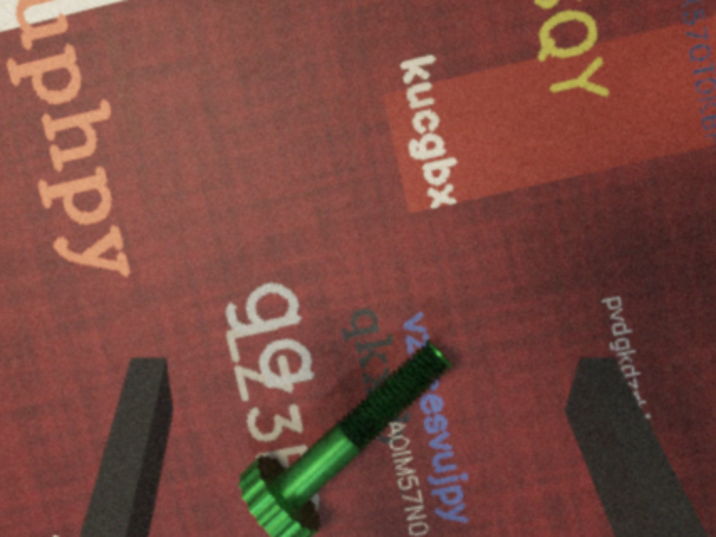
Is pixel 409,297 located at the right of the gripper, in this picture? yes
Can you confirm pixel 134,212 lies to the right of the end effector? no
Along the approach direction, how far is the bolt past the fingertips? Something like 4.0 cm.
